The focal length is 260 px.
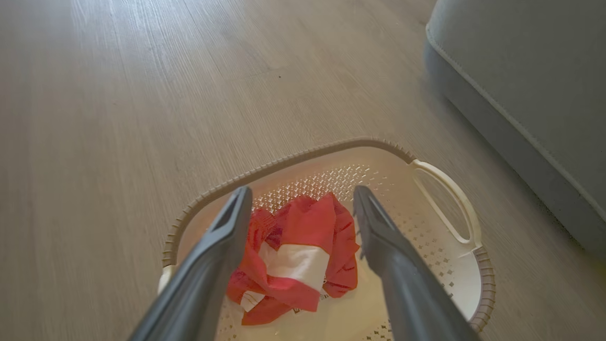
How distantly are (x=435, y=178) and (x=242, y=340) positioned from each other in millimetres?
303

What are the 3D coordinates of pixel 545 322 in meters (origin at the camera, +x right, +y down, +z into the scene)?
(0.374, 0.235, 0.371)

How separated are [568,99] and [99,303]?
697 mm

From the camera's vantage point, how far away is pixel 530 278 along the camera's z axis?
402mm

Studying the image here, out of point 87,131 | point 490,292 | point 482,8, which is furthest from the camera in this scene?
point 87,131

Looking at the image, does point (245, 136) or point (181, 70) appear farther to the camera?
point (181, 70)

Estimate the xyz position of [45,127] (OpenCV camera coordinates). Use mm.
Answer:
(-479, -81, 466)

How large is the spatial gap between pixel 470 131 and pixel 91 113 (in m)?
0.769

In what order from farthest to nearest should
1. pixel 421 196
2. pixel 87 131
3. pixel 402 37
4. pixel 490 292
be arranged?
pixel 402 37 → pixel 87 131 → pixel 421 196 → pixel 490 292

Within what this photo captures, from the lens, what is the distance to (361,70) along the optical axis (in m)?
0.599

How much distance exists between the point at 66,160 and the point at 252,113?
1.084ft

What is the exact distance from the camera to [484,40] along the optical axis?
1.276ft

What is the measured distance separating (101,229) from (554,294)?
2.381ft

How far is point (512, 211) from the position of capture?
1.494 ft

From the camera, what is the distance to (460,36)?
42.0 cm

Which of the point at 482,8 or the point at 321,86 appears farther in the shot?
the point at 321,86

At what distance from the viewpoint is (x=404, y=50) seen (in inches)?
25.53

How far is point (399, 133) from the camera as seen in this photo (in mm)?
518

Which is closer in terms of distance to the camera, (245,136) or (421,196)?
(421,196)

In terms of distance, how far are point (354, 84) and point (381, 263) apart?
1.808ft

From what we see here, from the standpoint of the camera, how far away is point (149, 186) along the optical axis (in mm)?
429

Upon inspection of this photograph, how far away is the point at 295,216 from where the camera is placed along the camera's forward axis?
1.047 ft

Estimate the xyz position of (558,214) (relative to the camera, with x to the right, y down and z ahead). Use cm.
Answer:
(43.2, 7.5, 40.7)
